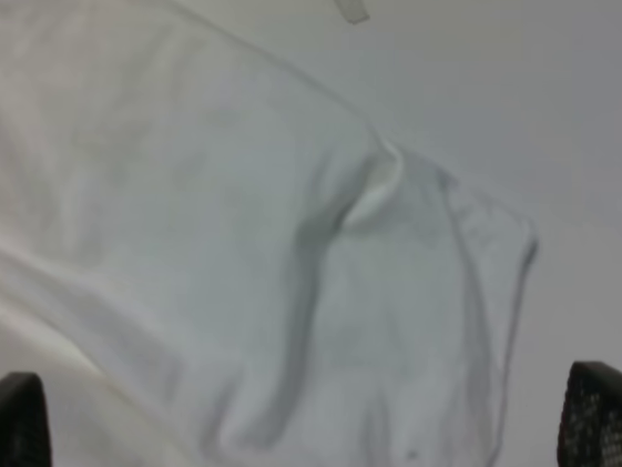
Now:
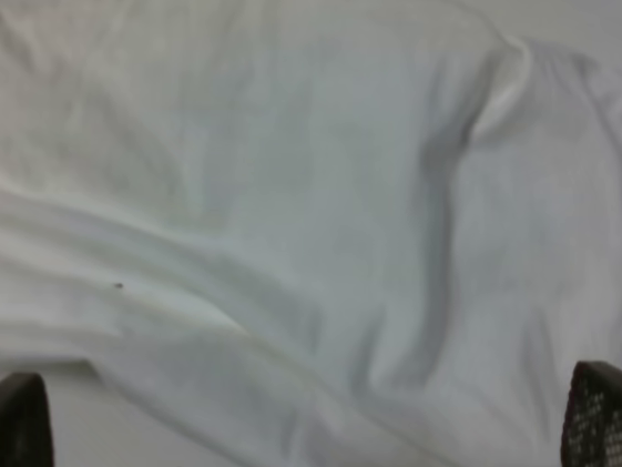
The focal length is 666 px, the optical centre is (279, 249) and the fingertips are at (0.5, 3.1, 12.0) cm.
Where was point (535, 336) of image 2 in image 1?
[375, 415]
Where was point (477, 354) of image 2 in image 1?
[321, 424]
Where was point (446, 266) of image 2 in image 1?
[305, 339]
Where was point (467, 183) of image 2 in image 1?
[334, 266]
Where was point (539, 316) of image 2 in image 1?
[381, 397]
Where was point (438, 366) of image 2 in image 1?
[285, 432]
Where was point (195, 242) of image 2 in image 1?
[63, 274]
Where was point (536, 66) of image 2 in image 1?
[405, 172]
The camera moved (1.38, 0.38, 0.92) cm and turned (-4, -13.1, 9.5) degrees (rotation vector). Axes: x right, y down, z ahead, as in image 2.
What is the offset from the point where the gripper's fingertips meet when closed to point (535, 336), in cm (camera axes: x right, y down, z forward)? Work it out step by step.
Same point in image 1: (375, 415)
Lens distortion: small, but the shift is too small to rely on once the turn is undone
Depth ≈ 28.2 cm
Right of the camera = (x - centre x) · depth / focal length = (535 - 279) · 28.2 / 666 = 10.8 cm
Down from the camera = (y - centre y) · depth / focal length = (336 - 249) · 28.2 / 666 = 3.7 cm
Offset = (right, down, depth) - fingertips = (10.8, 3.7, 28.2) - (0.5, 3.1, 12.0) = (10.3, 0.6, 16.2) cm
Would the fingertips close on that exact spot? no
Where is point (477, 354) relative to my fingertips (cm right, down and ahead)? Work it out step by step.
Same point in image 1: (321, 424)
Lens distortion: small
With the camera's turn undone = (321, 424) rotated by (4, 13.1, -9.5) degrees = (502, 360)
Shift in x = 502 - 477 = 25 px
Pixels from centre = 502 - 279 = 223 px
Depth = (focal length · move right - pixels from centre · move ahead) / shift = (666 · 1.38 - 223 · 0.92) / 25 = (919.08 - 205.16) / 25 = 713.92 / 25 = 28.6 cm
Right of the camera = (x - centre x) · depth / focal length = (477 - 279) · 28.6 / 666 = 8.5 cm
Down from the camera = (y - centre y) · depth / focal length = (354 - 249) · 28.6 / 666 = 4.5 cm
Offset = (right, down, depth) - fingertips = (8.5, 4.5, 28.6) - (0.5, 3.1, 12.0) = (8.0, 1.4, 16.6) cm
Would the fingertips close on that exact spot? no
